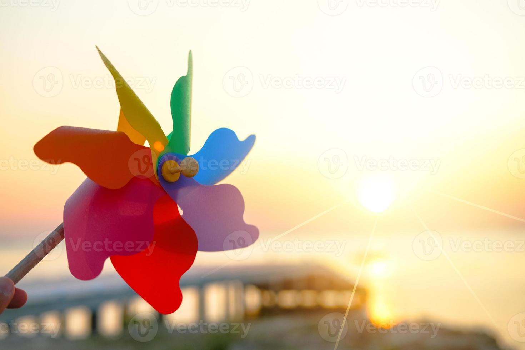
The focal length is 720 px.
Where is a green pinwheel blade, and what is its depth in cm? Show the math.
Location: (181, 113)
Opposite edges: (177, 153), (190, 51)
Span in the image = √((190 - 177)² + (153 - 51)²) = 103 px
Actual span ≈ 9.8 cm
Distance = focal length · actual span / span in the image = 720 · 9.8 / 103 = 68.5 cm
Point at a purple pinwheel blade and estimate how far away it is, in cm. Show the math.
Location: (211, 212)
Opposite edges: (158, 165), (249, 245)
Span in the image = √((249 - 158)² + (245 - 165)²) = 121 px
Actual span ≈ 11.3 cm
Distance = focal length · actual span / span in the image = 720 · 11.3 / 121 = 67.2 cm
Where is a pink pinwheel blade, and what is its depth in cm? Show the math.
Location: (108, 224)
Opposite edges: (68, 258), (156, 185)
Span in the image = √((156 - 68)² + (258 - 185)²) = 114 px
Actual span ≈ 9.9 cm
Distance = focal length · actual span / span in the image = 720 · 9.9 / 114 = 62.5 cm
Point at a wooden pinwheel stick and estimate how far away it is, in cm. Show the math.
Location: (36, 254)
Opposite edges: (11, 279), (63, 229)
Span in the image = √((63 - 11)² + (279 - 229)²) = 72 px
Actual span ≈ 6.0 cm
Distance = focal length · actual span / span in the image = 720 · 6.0 / 72 = 60.0 cm
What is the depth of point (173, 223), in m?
0.68
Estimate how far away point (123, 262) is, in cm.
65.6
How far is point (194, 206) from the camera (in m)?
0.68
